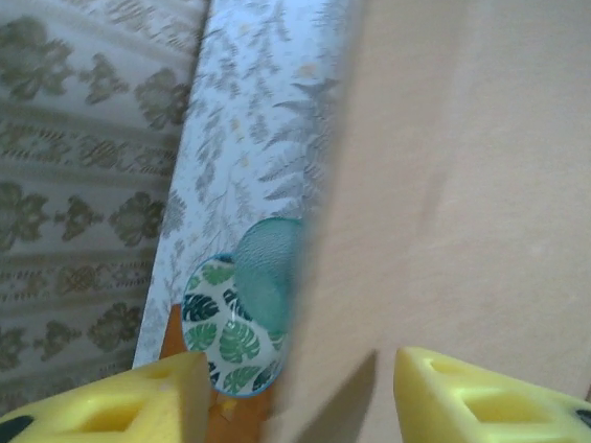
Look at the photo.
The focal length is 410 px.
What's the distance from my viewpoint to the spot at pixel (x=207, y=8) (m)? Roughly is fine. 0.46
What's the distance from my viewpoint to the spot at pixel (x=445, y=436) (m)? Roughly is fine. 0.06
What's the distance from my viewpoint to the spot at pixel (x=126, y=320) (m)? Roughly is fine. 0.51
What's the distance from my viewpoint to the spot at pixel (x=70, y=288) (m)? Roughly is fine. 0.44
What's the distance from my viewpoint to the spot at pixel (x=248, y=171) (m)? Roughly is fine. 0.41
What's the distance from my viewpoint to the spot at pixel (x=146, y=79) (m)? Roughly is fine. 0.43
